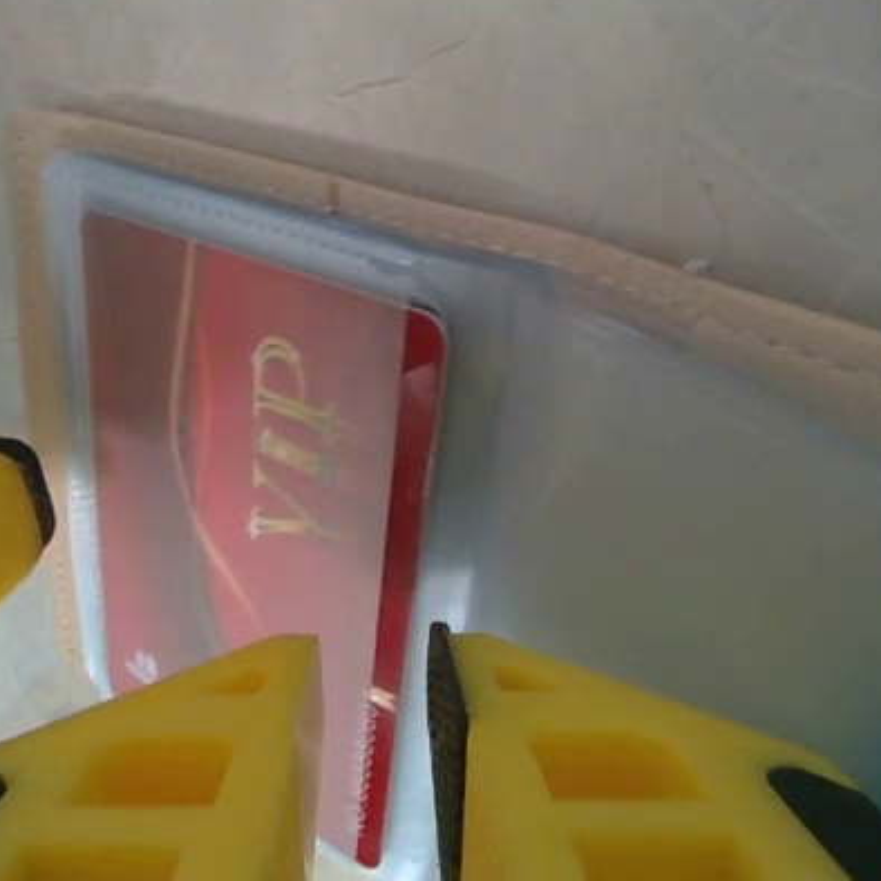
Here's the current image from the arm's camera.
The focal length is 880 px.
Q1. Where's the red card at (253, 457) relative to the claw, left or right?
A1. left

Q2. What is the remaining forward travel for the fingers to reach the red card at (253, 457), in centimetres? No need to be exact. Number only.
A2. 3

